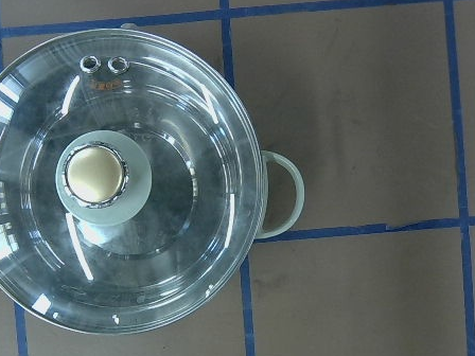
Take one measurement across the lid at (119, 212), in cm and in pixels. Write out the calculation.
Actual size ≈ 24.1 cm
Edges: (65, 36), (155, 327)
Apparent size = √((155 - 65)² + (327 - 36)²) = 305 px
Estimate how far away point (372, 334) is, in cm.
52.5
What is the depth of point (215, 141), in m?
0.42
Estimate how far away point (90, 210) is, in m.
0.34
